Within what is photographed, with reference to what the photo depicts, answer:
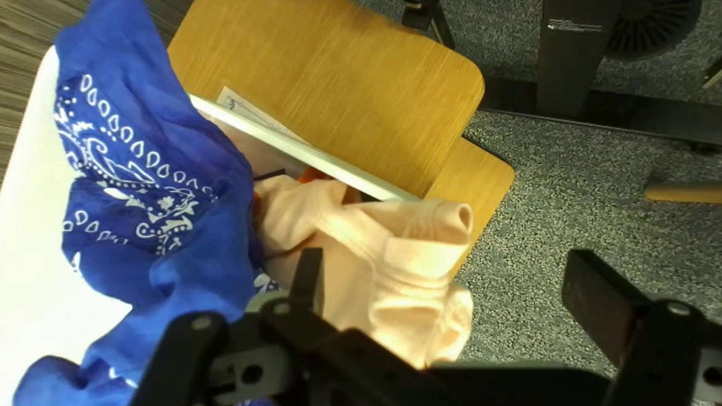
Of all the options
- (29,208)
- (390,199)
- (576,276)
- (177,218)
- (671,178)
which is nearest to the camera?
(576,276)

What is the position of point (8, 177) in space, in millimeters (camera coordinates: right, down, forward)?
(-244, -18, 312)

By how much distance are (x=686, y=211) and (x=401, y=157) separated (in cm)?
76.6

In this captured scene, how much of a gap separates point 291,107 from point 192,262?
0.897 feet

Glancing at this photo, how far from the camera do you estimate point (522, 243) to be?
96.5 cm

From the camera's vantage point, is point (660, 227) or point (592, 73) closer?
point (592, 73)

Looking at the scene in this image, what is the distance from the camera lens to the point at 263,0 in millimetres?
431

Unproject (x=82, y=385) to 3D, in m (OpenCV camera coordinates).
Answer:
(-0.108, 0.071, 0.175)

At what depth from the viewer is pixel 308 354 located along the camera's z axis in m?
0.094

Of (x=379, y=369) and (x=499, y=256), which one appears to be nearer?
(x=379, y=369)

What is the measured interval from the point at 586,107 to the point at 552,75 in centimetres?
23.7

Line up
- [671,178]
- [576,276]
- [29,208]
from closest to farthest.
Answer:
1. [576,276]
2. [29,208]
3. [671,178]

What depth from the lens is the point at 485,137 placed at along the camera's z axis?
1.010 meters

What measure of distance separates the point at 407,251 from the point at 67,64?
0.817 feet

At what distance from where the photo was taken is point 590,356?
907mm

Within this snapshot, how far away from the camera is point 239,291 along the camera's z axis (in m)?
0.169

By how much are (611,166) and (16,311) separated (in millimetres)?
972

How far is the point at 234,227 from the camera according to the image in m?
0.179

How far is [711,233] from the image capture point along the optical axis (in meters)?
0.848

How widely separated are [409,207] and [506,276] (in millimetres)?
845

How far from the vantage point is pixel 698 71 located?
0.865 m

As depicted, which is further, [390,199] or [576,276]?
[390,199]

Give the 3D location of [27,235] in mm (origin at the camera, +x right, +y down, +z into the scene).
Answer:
(-250, 24, 339)
